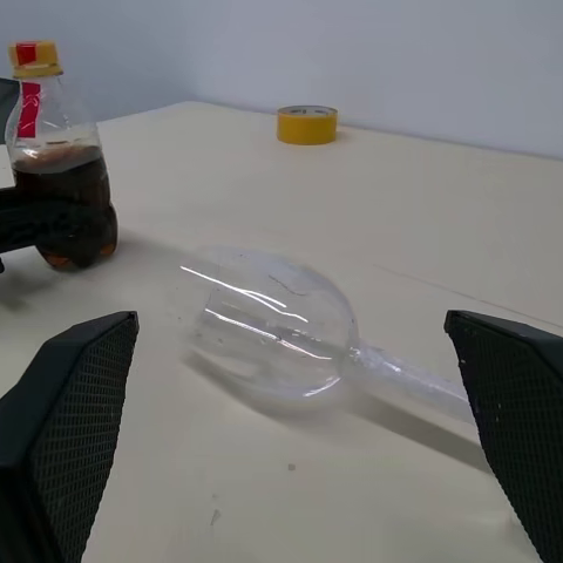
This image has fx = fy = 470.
To push the yellow cap at (33, 58) off the farther of the photo's left and right edges, which side of it do I poke, left or right?

left

Should the camera pan right to bring the yellow cap at (33, 58) to the centre of the shot?

no

